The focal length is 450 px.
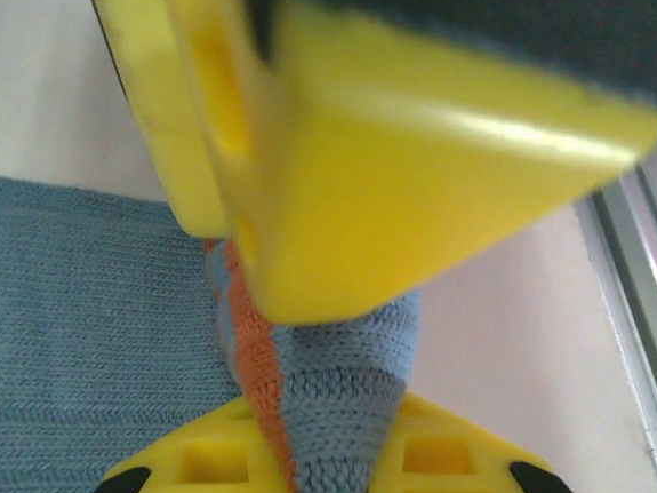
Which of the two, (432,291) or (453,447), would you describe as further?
(432,291)

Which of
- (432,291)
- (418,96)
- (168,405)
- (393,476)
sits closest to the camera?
(418,96)

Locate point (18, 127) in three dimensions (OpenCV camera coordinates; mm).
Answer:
(-82, -31, 117)

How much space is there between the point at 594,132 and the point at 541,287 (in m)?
0.13

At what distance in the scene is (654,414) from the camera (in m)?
0.14

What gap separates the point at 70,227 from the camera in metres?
0.11

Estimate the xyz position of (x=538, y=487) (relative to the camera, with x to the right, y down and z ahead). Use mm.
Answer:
(27, 31, 58)

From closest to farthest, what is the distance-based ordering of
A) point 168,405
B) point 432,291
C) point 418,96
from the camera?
point 418,96
point 168,405
point 432,291

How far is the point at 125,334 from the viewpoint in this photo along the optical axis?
104mm

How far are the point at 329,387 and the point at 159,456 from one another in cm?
2.8

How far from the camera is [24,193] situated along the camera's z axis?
0.362 ft

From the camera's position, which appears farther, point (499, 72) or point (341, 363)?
point (341, 363)

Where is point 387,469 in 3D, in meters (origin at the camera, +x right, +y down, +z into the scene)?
(0.008, 0.031, 0.063)

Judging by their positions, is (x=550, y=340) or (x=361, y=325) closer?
(x=361, y=325)

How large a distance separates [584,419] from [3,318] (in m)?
0.16

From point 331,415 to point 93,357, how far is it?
6.6cm

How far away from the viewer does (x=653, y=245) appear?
0.599ft

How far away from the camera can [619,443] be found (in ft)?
0.45

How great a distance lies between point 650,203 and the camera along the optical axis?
19.4 centimetres

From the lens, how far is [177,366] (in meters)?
0.10

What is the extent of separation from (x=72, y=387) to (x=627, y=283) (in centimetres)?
18.9

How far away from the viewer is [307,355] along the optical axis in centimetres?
6.7

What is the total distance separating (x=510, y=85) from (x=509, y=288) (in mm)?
129
